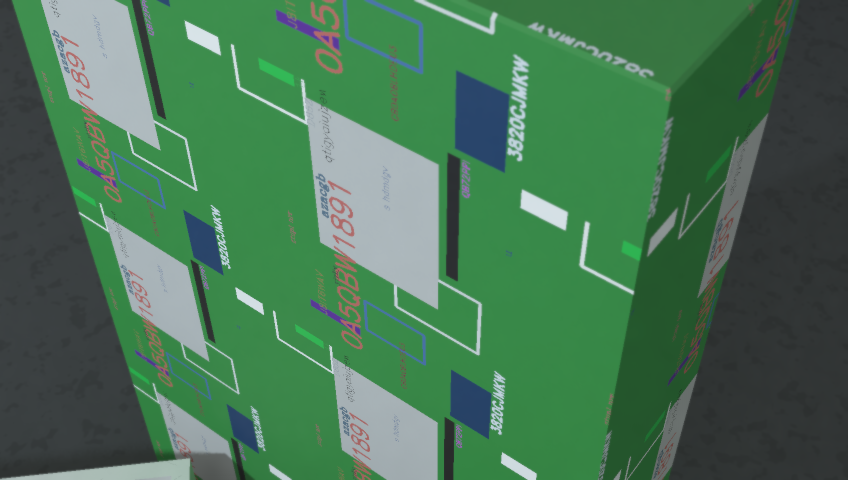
Q: Which is at a greater distance from the camera, the point at <766, 50> or the point at <342, 434>?
A: the point at <342, 434>
Q: Please determine how far apart the point at <195, 63> and the point at <298, 414> are. Use centimetres.
A: 12.4 centimetres
Q: Give me the depth of the point at <298, 414>. Use centimetres.
A: 34.6 centimetres
Q: The point at <195, 74> and the point at <271, 419>: which of them is farther from the lens?
A: the point at <271, 419>
Q: What is the depth value of the point at <670, 74>? Use centimetres.
A: 18.4 centimetres
Q: What's the distance from my viewpoint to the point at <195, 63>? Use centimetres.
A: 26.3 centimetres
Q: how far is it the point at <271, 419> to the point at <342, 434>
Use centimetres.
A: 3.6 centimetres
Q: dist the point at <670, 74> to the point at <766, 50>? Use centimetres.
A: 4.2 centimetres
